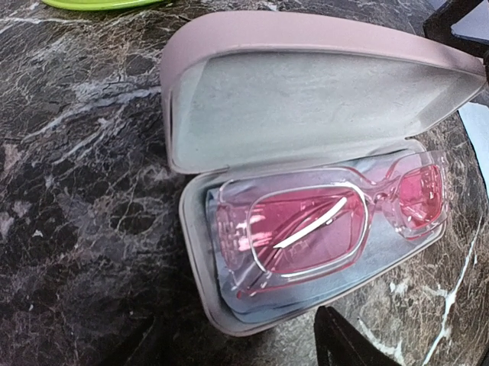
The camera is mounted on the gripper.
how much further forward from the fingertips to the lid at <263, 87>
around 0.022 m
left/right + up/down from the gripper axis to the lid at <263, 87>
right 0.006 m, up 0.083 m
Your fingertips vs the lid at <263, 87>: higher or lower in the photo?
lower
